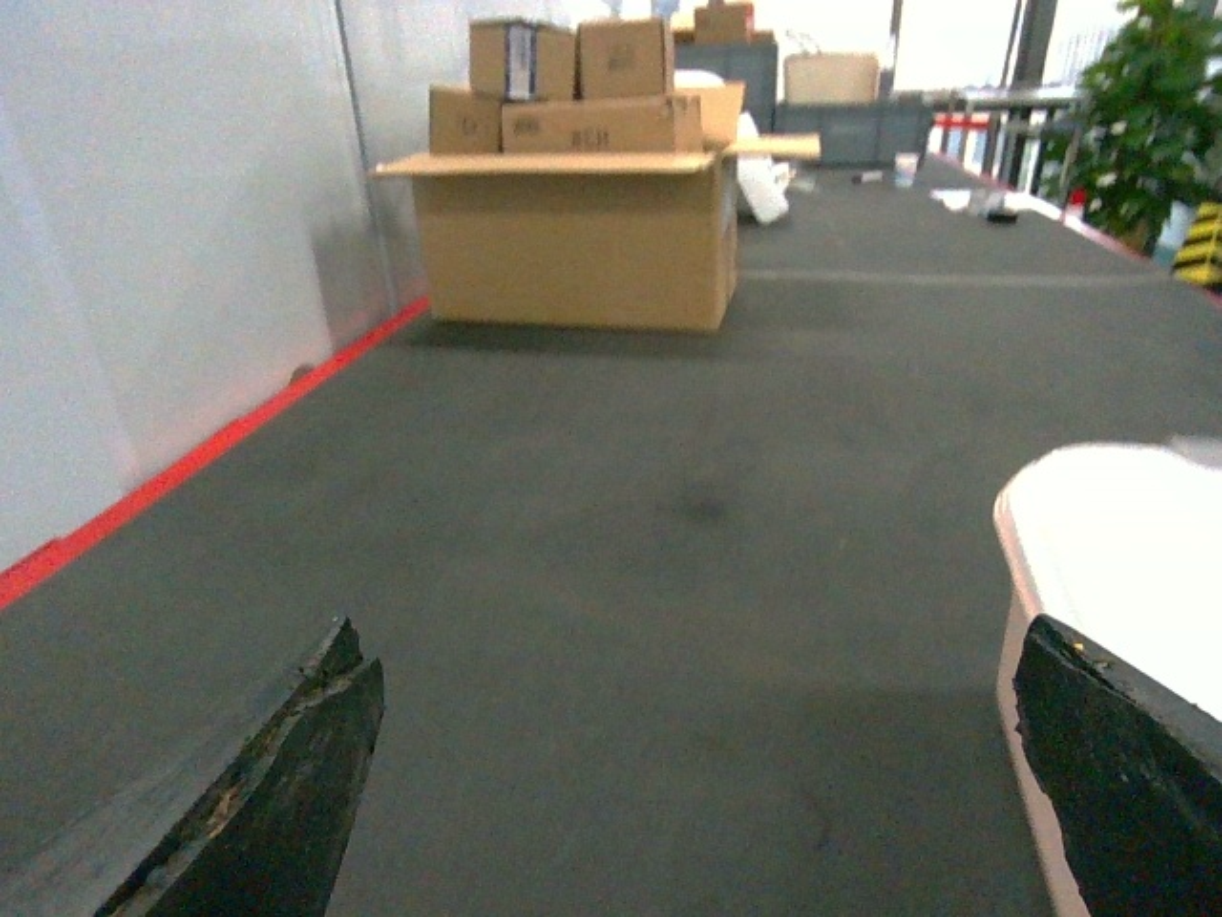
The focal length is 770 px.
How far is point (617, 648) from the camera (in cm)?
53.6
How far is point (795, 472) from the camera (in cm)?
75.4
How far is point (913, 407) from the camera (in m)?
0.89
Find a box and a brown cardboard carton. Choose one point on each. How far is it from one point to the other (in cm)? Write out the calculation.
Box: at (524, 62), depth ≈ 106.6 cm
Brown cardboard carton: at (659, 123), depth ≈ 103.8 cm
Offset across the image ≈ 21.2 cm
Depth offset = 106.6 - 103.8 = 2.8 cm
Distance = √(offset across the image² + depth offset²) = √(21.2² + 2.8²) = 21.4 cm
